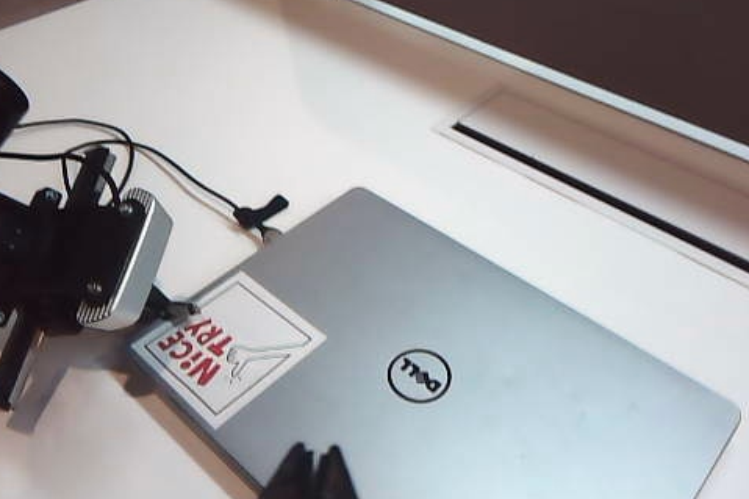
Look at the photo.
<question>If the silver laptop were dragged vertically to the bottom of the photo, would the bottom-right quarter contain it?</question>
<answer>yes</answer>
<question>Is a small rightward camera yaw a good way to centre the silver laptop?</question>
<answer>yes</answer>
